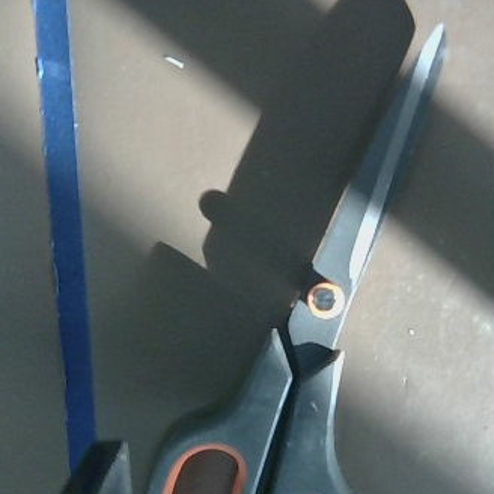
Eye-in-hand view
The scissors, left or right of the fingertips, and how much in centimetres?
1.8 centimetres left

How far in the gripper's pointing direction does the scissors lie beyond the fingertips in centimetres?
Roughly 4.5 centimetres

